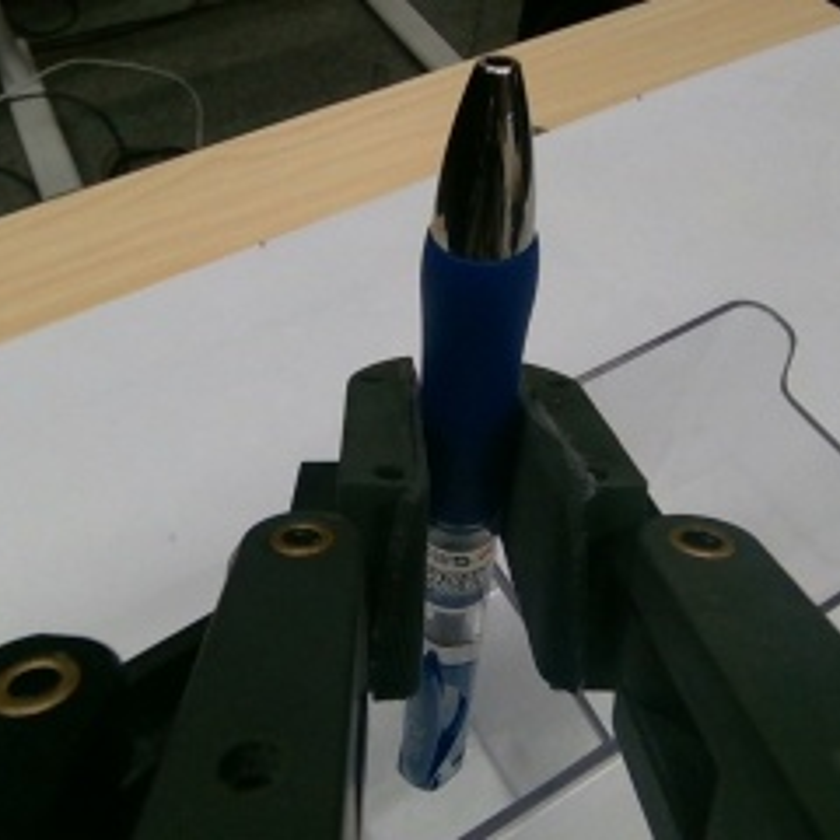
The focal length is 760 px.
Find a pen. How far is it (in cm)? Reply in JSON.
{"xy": [481, 253], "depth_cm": 8.6}
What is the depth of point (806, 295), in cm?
30.4
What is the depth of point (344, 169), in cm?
37.7
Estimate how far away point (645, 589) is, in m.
0.07
